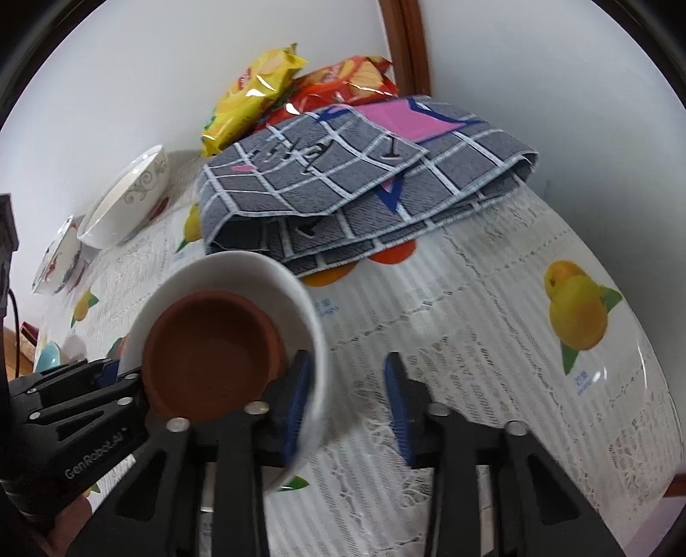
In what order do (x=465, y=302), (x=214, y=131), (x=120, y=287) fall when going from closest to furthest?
(x=465, y=302)
(x=120, y=287)
(x=214, y=131)

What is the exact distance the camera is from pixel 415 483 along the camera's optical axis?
0.336 feet

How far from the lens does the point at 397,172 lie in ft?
0.55

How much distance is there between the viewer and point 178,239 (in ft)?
0.80

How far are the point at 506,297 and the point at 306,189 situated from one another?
15.3 centimetres

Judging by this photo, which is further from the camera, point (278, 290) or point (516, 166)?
point (516, 166)

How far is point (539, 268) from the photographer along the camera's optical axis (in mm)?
145

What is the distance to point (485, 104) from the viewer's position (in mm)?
283

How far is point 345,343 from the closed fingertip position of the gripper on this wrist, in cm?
2.1

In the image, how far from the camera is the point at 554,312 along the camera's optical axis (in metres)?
0.13

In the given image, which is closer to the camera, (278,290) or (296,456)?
(296,456)

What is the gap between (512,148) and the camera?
140 millimetres

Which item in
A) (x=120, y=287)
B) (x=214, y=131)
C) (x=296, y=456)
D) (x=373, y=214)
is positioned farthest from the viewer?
(x=214, y=131)

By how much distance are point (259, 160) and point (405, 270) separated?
0.17 m

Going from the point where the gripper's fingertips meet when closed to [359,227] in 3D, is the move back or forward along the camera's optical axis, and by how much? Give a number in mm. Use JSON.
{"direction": "forward", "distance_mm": 37}

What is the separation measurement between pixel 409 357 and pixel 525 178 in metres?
0.15

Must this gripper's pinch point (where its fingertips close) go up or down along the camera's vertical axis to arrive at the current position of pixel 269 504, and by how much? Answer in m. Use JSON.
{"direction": "down", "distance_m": 0.082}

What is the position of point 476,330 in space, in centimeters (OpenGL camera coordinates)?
(7.3, -2.2, -13.6)

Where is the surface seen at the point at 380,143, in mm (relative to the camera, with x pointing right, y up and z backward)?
(26, 123, -192)

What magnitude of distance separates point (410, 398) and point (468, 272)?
0.337 ft

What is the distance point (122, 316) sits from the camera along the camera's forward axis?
0.675 feet

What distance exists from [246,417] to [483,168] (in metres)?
0.19

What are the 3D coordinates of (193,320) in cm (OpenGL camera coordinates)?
(-7.8, -1.4, -11.7)

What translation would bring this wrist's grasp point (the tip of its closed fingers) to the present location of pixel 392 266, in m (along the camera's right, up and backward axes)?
(0.027, 0.053, -0.039)

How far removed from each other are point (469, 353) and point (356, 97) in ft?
0.92

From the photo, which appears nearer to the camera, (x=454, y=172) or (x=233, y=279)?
(x=233, y=279)

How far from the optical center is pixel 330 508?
10.3 centimetres
